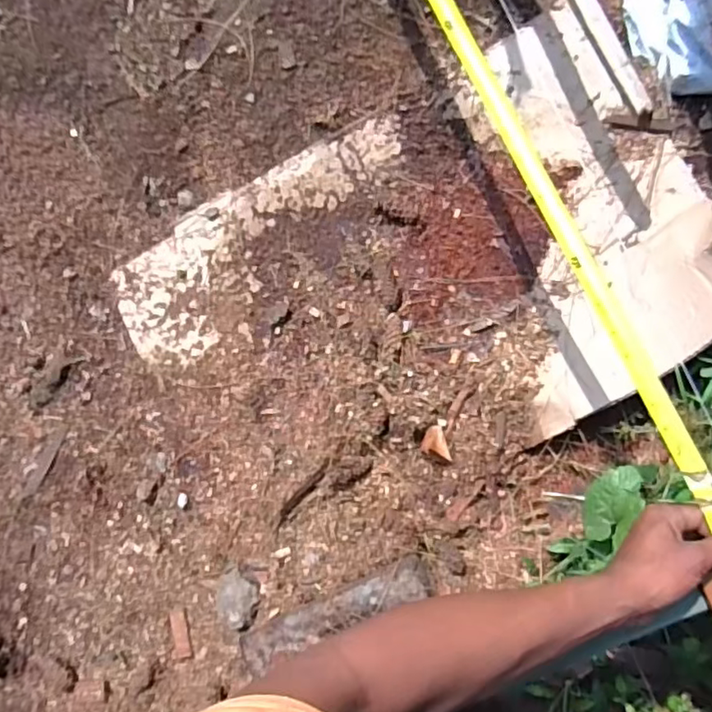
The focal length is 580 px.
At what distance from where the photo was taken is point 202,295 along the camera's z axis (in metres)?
0.87

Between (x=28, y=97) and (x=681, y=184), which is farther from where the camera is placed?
(x=28, y=97)

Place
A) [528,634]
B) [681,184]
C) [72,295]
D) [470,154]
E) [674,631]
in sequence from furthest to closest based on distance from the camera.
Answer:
1. [72,295]
2. [470,154]
3. [681,184]
4. [674,631]
5. [528,634]

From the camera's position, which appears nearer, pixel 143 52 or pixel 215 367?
pixel 215 367

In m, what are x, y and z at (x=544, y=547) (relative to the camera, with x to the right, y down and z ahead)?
(0.230, 0.233, 0.653)

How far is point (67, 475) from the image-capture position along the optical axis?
34.59 inches

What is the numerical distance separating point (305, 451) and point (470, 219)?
37.1 centimetres

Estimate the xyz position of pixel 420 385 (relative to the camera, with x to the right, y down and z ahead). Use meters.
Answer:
(0.086, 0.042, 0.730)

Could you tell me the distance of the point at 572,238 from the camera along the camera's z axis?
554 millimetres

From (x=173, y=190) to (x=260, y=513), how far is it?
1.550 feet

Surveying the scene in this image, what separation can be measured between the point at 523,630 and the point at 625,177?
580 mm

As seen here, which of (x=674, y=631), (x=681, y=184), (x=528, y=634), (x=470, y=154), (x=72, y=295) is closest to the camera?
(x=528, y=634)

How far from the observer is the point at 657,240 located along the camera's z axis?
678 millimetres

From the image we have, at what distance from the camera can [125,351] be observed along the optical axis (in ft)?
2.94

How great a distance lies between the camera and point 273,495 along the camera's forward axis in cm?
77.1

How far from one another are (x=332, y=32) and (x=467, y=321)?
44.8 cm

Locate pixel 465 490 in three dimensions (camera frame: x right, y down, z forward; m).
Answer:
(0.139, 0.170, 0.694)

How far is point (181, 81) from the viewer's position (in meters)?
0.93

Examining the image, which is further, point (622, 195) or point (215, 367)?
point (215, 367)

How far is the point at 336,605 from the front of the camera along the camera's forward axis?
67.9 cm

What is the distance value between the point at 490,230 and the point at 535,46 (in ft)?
0.79

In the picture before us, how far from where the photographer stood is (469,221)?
0.77 m

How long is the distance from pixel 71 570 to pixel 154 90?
27.09 inches
